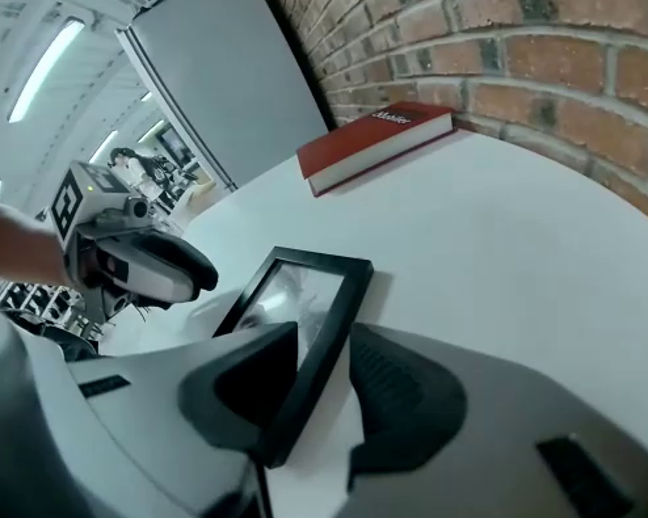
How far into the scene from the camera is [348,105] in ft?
1.882

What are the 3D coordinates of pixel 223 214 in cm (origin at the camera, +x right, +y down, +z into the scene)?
(-22.5, -9.5, 40.8)

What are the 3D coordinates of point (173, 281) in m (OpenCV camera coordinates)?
(-0.122, 0.021, 0.141)

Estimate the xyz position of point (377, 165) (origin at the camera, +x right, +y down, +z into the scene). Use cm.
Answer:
(7.7, -13.2, 25.8)

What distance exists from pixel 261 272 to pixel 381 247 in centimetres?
12.1

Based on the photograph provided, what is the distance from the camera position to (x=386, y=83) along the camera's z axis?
322mm

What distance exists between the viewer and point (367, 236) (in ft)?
0.626

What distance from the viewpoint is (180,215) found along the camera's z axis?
1125mm

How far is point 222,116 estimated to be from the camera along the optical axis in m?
0.604

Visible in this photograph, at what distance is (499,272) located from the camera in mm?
115

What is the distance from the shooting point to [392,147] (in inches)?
9.54

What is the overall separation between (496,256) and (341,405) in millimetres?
150

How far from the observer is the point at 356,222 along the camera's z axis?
21.0 cm

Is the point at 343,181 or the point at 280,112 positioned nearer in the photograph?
the point at 343,181

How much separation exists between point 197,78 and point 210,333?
34.13 inches

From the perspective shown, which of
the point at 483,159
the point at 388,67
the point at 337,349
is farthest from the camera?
the point at 388,67

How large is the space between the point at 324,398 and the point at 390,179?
0.781 feet

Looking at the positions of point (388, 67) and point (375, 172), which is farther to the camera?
point (388, 67)

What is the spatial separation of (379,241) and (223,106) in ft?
2.697

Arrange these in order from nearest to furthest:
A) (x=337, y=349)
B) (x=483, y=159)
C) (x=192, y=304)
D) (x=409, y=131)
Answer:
(x=337, y=349)
(x=483, y=159)
(x=409, y=131)
(x=192, y=304)

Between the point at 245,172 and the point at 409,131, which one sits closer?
the point at 409,131

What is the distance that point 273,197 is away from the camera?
0.345 metres

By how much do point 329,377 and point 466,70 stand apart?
0.373 metres
